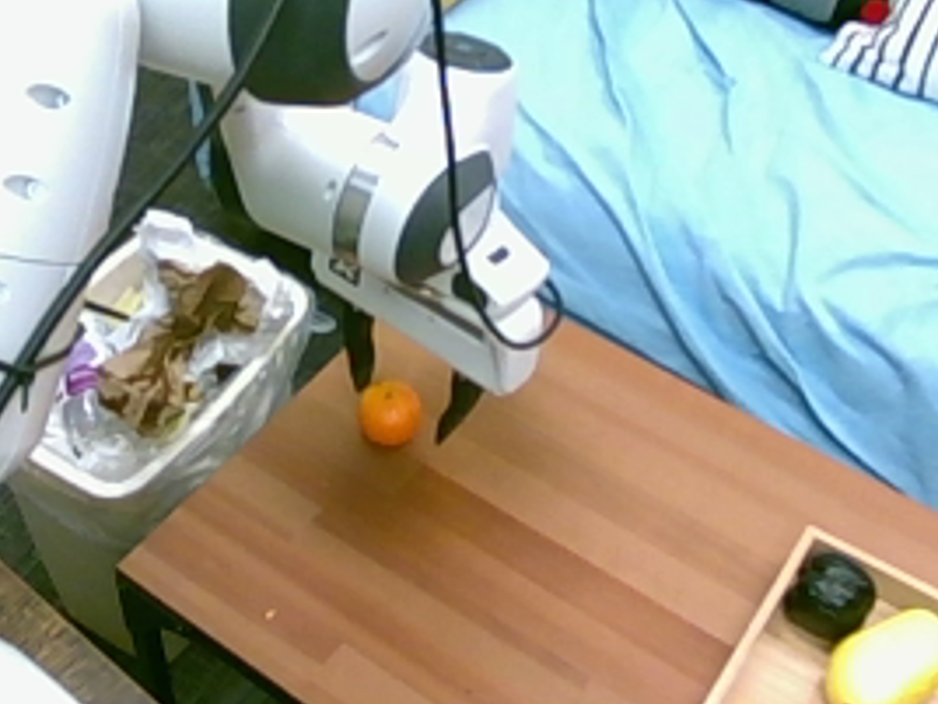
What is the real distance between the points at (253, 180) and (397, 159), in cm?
9.6
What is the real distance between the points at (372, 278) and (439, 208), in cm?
21.6
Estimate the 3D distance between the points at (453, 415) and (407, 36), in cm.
61.9
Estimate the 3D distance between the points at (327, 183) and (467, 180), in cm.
9.0
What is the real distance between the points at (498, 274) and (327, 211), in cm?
16.1
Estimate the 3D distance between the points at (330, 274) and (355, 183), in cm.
23.6
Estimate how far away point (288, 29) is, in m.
0.496
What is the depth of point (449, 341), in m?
1.059
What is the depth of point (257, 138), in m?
0.877
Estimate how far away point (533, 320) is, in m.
1.022
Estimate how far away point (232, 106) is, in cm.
83.3
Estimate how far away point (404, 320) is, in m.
1.084
